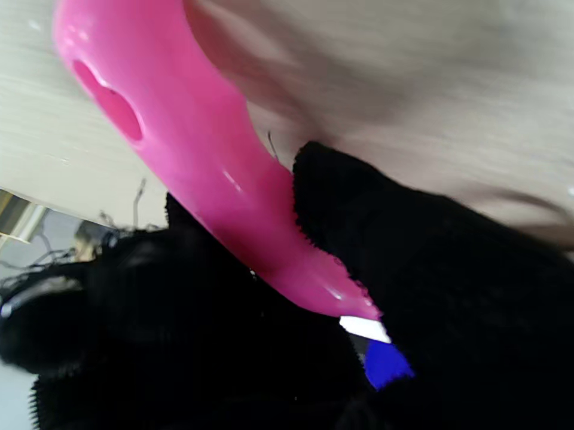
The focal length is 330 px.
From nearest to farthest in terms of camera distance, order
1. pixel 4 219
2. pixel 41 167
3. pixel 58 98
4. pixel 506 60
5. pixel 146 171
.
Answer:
pixel 506 60 → pixel 58 98 → pixel 146 171 → pixel 41 167 → pixel 4 219

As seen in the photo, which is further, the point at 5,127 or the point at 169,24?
the point at 5,127

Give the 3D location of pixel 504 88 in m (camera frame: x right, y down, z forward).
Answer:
(0.041, -0.024, 0.062)

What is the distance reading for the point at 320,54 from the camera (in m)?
0.07

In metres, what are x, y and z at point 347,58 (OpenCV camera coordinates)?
(0.012, -0.031, 0.066)

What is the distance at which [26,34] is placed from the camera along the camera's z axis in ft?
0.29

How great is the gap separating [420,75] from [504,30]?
15 mm

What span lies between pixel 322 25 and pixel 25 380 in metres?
0.50

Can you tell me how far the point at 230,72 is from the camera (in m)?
0.08

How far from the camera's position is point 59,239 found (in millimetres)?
429

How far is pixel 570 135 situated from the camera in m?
0.07

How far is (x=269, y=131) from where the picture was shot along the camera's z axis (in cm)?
9.9

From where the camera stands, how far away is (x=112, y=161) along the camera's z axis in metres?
0.17

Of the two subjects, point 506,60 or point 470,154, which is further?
point 470,154

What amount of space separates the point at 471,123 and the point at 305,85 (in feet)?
0.12

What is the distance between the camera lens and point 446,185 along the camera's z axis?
97 millimetres

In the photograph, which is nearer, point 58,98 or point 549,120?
point 549,120

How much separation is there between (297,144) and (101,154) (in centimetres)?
11.6

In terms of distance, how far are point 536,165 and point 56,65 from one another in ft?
0.45

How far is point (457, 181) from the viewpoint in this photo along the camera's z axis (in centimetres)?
9.4

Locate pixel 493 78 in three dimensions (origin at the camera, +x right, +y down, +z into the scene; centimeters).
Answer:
(3.8, -2.5, 6.1)

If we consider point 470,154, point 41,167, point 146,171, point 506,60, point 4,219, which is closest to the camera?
point 506,60
